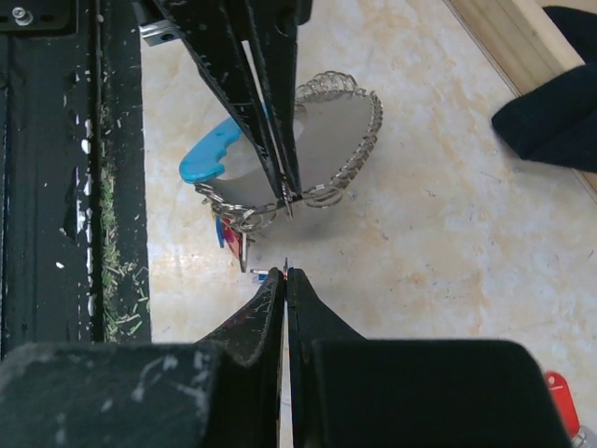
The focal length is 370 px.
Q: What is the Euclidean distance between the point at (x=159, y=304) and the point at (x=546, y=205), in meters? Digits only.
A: 0.325
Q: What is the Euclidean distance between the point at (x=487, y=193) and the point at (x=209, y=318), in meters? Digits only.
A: 0.247
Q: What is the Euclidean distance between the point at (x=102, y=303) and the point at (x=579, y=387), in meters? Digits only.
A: 0.381
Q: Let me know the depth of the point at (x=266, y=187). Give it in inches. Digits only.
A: 7.7
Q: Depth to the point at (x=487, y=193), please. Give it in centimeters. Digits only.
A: 30.4
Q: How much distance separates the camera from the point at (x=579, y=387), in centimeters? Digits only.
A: 28.5
